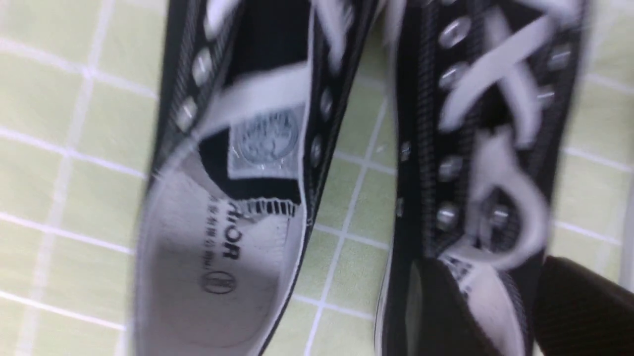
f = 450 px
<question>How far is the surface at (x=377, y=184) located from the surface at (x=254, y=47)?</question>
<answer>11.3 cm</answer>
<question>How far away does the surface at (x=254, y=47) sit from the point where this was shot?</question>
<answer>14.7 cm</answer>
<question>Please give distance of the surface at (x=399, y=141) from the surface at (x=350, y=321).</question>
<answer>10.7 cm</answer>
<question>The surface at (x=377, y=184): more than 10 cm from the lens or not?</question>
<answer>yes</answer>
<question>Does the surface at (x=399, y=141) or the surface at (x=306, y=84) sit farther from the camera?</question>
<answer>the surface at (x=399, y=141)</answer>
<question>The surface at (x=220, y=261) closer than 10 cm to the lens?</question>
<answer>no</answer>
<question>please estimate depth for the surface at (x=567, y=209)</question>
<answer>24.3 cm</answer>
